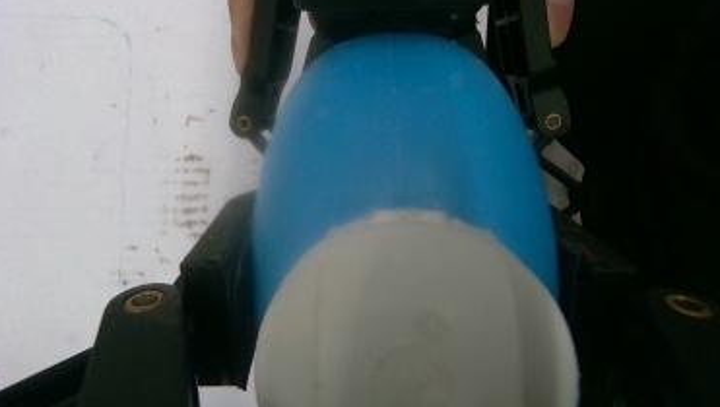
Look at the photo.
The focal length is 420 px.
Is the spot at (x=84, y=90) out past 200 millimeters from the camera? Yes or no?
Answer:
Yes
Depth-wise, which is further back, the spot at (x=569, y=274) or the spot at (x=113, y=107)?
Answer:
spot at (x=113, y=107)
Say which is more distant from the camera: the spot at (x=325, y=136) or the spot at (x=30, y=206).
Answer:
spot at (x=30, y=206)
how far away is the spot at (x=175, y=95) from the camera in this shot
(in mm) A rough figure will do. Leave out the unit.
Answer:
351
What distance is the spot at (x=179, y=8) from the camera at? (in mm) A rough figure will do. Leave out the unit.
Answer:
348
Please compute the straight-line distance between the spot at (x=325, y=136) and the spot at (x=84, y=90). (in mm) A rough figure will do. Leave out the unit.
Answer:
382
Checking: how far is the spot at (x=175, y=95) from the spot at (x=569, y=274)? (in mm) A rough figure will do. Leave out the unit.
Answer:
354
